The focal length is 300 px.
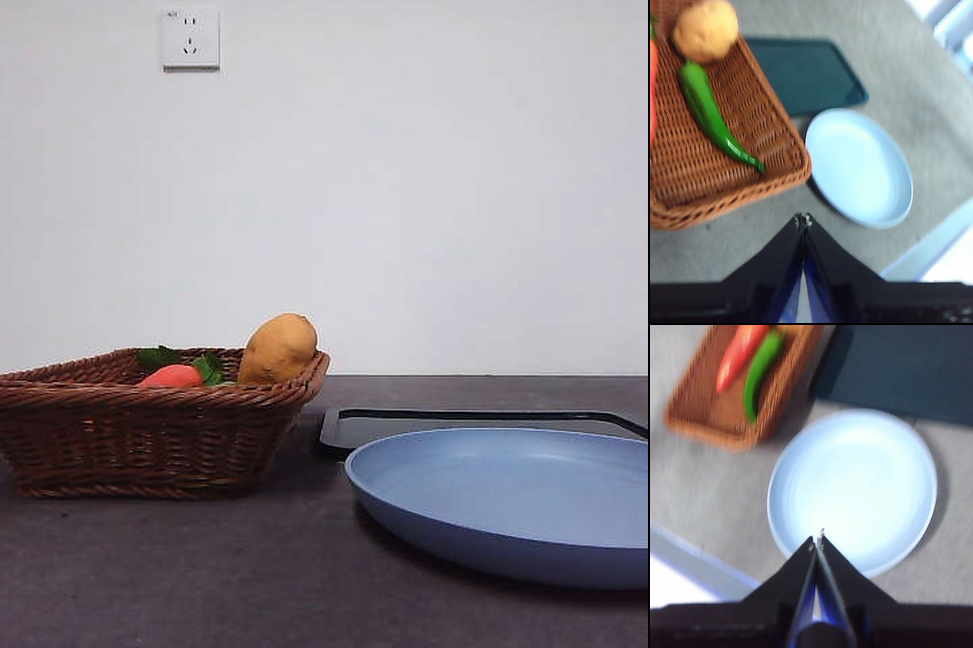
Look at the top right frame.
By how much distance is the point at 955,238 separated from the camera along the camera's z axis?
529mm

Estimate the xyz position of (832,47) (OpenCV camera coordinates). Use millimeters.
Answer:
(42, -229, 617)

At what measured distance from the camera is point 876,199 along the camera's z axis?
0.477 meters

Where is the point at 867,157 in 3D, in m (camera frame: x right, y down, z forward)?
(0.094, -0.006, 0.515)

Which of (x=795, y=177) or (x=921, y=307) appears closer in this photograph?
(x=921, y=307)

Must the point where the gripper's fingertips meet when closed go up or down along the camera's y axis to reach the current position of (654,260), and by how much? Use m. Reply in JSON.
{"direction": "down", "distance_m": 0.067}

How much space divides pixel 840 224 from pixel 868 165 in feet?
0.433

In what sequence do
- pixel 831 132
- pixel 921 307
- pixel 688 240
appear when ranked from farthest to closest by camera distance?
pixel 831 132, pixel 688 240, pixel 921 307

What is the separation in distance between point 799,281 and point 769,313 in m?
0.048

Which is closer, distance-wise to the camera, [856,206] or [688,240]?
[688,240]

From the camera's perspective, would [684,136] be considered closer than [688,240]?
No

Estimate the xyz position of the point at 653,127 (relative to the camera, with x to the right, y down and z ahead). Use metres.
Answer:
(-0.164, -0.035, 0.314)

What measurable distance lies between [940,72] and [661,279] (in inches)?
32.22

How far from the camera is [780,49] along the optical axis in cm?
52.9

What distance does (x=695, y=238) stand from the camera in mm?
314

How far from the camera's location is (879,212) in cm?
46.4

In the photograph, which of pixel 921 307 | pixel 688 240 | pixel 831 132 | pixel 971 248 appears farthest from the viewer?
pixel 971 248

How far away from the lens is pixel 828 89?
0.547m

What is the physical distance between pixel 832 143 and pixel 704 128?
0.207m

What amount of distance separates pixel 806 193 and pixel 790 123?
0.101 meters

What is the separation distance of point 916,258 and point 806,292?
20.0 centimetres

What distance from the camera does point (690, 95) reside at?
0.357 metres

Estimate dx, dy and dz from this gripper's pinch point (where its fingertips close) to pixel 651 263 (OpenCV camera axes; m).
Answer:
(-0.146, 0.069, 0.151)

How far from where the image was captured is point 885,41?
763 mm

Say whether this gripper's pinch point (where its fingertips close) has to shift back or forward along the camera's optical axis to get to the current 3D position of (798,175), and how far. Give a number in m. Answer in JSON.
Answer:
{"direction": "forward", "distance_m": 0.207}

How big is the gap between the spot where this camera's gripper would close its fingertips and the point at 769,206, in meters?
0.249

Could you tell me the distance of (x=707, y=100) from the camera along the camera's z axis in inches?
13.99
